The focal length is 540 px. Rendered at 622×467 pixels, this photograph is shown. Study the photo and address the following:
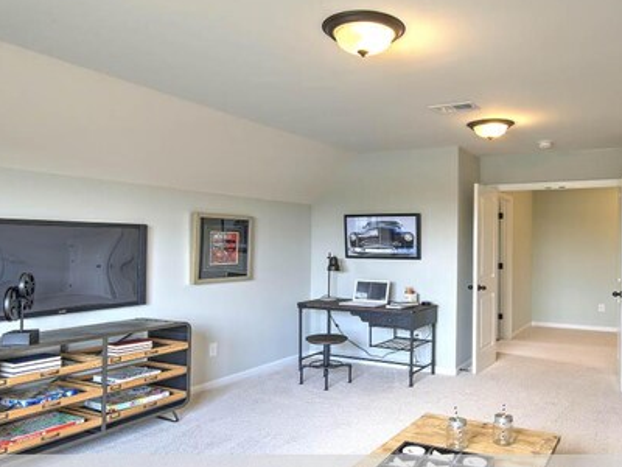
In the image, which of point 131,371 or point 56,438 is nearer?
point 56,438

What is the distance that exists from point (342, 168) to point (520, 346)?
3.18m

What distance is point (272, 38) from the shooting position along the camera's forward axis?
8.69 ft

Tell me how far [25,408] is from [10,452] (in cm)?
23

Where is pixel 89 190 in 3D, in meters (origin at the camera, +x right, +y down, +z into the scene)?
(-1.53, -0.30, 4.04)

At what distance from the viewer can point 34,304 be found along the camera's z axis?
3.70 metres

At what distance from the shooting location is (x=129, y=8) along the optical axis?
239cm

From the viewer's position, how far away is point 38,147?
3556 millimetres

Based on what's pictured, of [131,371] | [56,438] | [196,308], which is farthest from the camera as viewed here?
[196,308]

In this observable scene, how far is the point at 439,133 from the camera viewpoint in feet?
15.1

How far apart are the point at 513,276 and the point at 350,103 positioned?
15.4 feet

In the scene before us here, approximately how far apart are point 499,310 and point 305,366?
3112mm

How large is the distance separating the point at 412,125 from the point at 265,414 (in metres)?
2.54

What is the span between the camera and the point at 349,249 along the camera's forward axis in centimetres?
586

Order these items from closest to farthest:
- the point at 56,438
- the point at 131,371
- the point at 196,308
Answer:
the point at 56,438, the point at 131,371, the point at 196,308

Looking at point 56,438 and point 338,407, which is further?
point 338,407

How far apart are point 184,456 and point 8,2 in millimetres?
2530

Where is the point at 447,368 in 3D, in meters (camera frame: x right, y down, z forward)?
(1.36, 1.34, 5.21)

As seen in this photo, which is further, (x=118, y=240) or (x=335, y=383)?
(x=335, y=383)

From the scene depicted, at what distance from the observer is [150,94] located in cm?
363

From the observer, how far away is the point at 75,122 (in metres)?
3.52

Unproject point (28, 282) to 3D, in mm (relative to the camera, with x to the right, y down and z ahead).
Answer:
(-1626, 288, 3397)

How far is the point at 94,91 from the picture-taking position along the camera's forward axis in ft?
11.1
